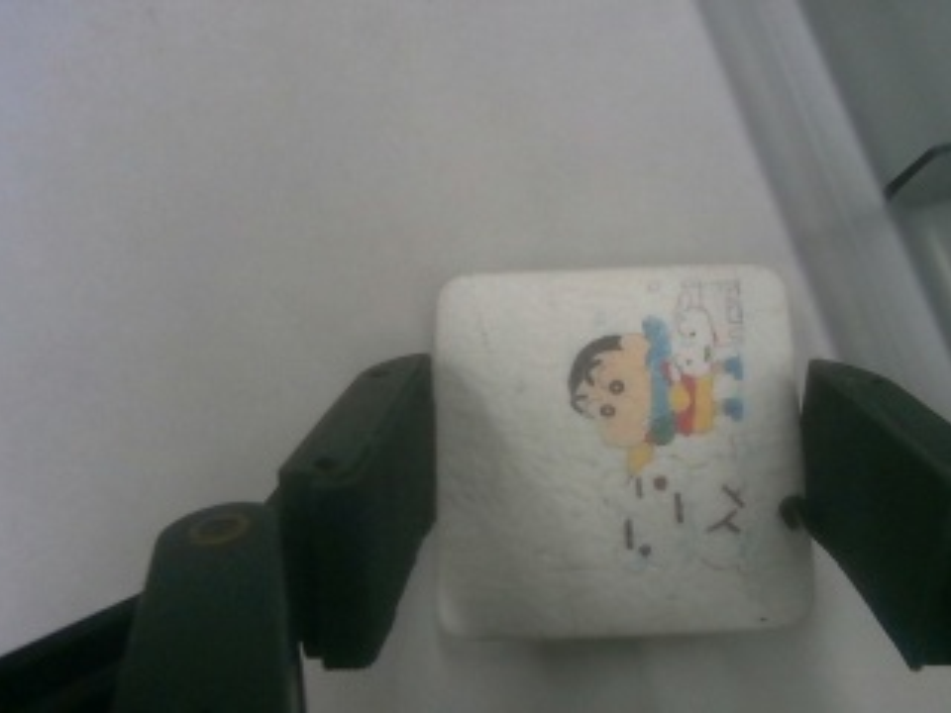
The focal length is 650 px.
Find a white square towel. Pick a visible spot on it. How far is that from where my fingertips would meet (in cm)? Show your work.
Where the fingertips would meet: at (608, 393), depth ≈ 11.2 cm
White square towel: at (613, 447), depth ≈ 8.6 cm
Forward = object depth - fingertip depth = 8.6 - 11.2 = -2.6 cm
Right of the fingertips ≈ -0.1 cm
Down from the fingertips ≈ 0.6 cm
Straight-line distance = sqrt(forward^2 + right^2 + down^2) = sqrt((-2.6)^2 + (-0.1)^2 + 0.6^2) = 2.7 cm
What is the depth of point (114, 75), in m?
0.13
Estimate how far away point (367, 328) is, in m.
0.12
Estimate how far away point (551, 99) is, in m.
0.13
